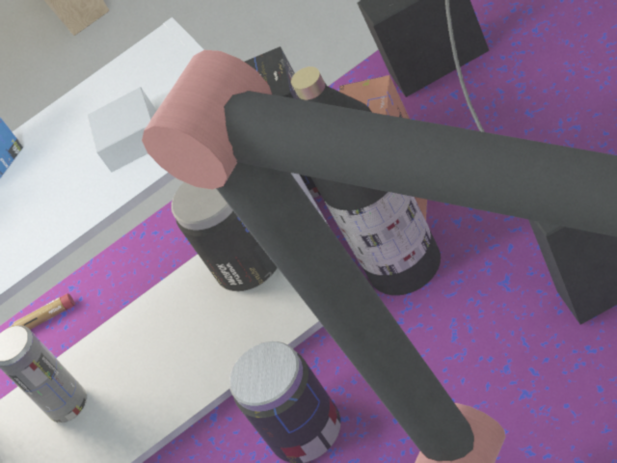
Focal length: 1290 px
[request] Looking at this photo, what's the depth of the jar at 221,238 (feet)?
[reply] about 4.8 ft
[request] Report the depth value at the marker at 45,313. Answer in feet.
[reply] about 5.4 ft
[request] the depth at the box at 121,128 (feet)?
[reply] about 4.2 ft
